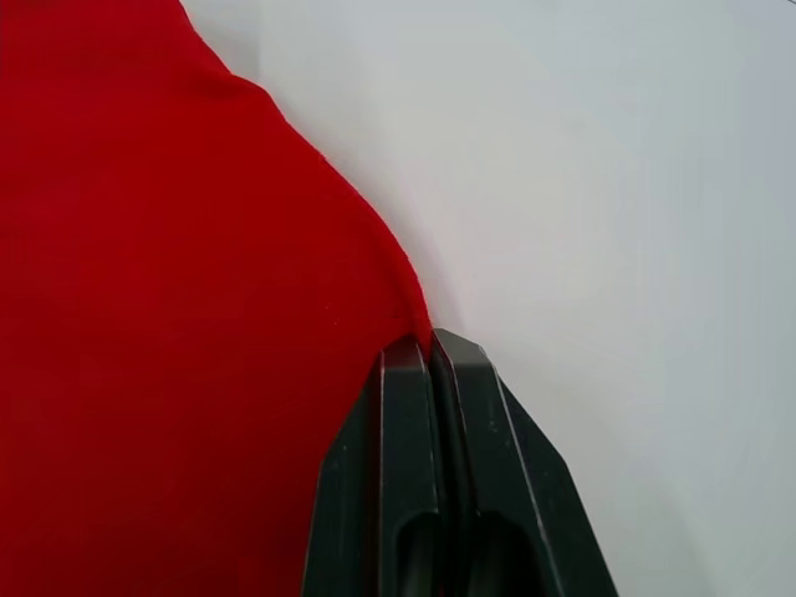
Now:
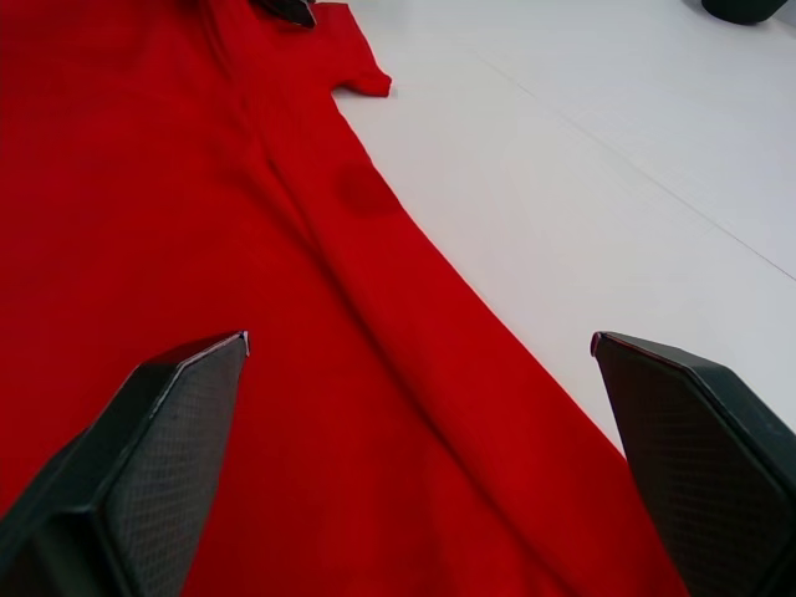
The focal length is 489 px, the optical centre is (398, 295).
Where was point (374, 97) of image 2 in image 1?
out of view
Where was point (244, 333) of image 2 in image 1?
on the gripper
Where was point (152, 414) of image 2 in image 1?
on the gripper
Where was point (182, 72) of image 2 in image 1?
out of view
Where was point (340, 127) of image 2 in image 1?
out of view
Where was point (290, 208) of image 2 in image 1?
out of view
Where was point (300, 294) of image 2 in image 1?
out of view
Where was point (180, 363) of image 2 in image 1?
on the gripper
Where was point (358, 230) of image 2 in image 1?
out of view
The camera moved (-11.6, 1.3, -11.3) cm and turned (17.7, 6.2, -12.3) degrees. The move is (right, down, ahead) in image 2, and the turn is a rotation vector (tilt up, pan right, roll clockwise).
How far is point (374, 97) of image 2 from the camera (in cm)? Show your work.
Match in image 1: out of view, so can't triangulate
Depth by eye ~ 30.2 cm
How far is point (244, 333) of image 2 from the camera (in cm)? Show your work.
Match in image 1: it moves with the camera, so can't triangulate
Depth by eye ~ 10.4 cm
